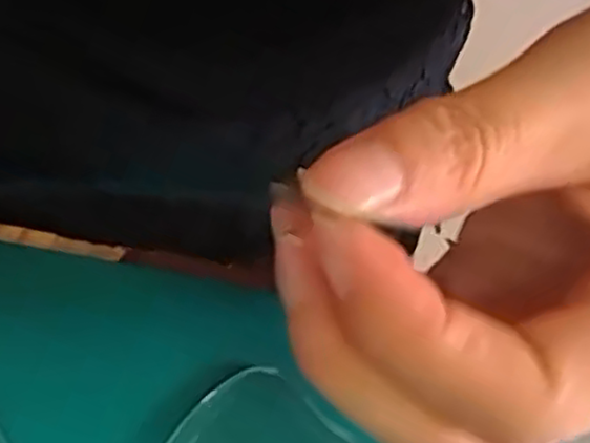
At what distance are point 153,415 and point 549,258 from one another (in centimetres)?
10.0

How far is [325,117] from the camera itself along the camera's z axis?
33.7 cm

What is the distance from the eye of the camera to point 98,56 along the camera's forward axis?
0.339 metres

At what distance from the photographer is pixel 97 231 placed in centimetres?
33.8

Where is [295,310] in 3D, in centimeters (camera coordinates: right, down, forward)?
(0.0, 1.5, 12.5)

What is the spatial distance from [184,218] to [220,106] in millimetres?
55

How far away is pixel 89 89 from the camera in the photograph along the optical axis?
33.9 centimetres

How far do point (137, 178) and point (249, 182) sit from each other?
2.09 inches

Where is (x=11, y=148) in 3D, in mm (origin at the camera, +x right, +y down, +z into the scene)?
(-130, -34, 330)

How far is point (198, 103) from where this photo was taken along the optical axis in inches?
13.61

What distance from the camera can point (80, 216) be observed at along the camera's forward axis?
33.8cm

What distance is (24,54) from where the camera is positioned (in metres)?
0.329

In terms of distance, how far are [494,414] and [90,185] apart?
0.267 metres

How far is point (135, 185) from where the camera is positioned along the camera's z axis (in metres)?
0.343

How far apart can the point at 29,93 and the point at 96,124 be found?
32mm

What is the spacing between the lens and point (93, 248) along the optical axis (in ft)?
0.660

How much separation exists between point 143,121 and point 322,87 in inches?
3.31

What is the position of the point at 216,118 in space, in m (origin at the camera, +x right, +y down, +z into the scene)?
(-0.037, -0.048, 0.346)
